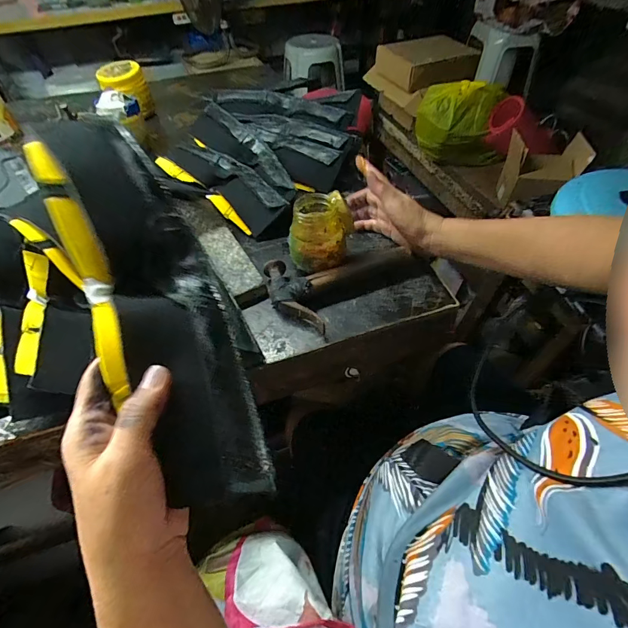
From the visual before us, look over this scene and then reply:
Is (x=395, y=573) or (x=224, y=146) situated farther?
(x=224, y=146)

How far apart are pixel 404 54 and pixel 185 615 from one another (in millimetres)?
1321

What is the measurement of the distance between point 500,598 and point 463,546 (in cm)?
3.5

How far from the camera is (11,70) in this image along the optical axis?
196.3cm

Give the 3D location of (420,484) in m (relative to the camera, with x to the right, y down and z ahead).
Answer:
(0.103, 0.164, 0.347)

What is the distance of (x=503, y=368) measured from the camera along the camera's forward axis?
3.472ft

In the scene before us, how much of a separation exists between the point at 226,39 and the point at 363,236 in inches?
70.93

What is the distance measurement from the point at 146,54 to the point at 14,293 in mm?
2191

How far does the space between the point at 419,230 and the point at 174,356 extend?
32.1 centimetres

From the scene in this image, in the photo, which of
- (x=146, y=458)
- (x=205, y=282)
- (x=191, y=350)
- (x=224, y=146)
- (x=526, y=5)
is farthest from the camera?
(x=526, y=5)

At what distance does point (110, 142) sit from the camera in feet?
0.95

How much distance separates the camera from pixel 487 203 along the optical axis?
3.284 feet

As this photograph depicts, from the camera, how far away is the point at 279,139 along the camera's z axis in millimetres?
640

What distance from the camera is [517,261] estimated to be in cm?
39.7

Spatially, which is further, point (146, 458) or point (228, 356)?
point (228, 356)

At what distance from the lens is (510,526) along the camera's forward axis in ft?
0.74

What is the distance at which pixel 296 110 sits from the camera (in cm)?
70.0

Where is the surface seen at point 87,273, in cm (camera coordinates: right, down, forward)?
(-15.7, -2.8, 24.9)

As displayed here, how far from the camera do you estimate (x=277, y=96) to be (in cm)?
72.0

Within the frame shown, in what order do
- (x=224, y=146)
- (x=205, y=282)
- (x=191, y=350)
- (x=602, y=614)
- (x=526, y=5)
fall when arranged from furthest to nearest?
(x=526, y=5), (x=224, y=146), (x=205, y=282), (x=191, y=350), (x=602, y=614)

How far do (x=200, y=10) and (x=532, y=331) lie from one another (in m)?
1.89

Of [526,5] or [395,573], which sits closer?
[395,573]

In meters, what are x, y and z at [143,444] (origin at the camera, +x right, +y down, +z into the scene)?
(-0.094, 0.072, 0.199)
